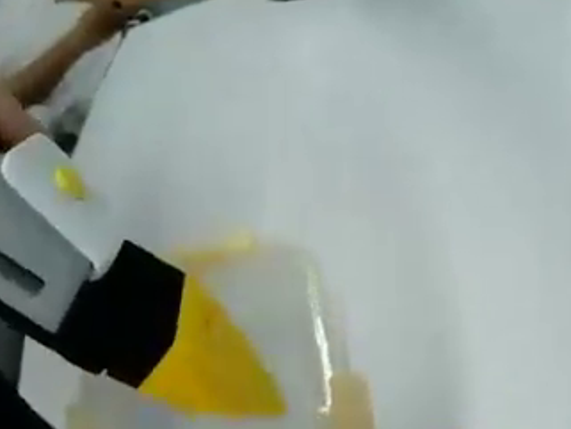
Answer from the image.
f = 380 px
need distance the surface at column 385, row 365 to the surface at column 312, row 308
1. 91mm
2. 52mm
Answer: 2
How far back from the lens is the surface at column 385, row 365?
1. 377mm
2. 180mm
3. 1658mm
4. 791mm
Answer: 2
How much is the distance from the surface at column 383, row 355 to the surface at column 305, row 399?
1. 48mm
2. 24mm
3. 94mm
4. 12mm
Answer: 1
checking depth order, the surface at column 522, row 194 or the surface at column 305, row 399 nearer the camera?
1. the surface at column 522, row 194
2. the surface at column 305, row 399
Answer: 2
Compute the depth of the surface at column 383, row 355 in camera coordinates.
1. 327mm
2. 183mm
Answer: 2
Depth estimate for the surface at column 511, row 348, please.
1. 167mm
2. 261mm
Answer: 1
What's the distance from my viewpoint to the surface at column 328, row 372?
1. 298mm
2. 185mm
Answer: 2
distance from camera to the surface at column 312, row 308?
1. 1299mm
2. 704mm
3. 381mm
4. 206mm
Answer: 4
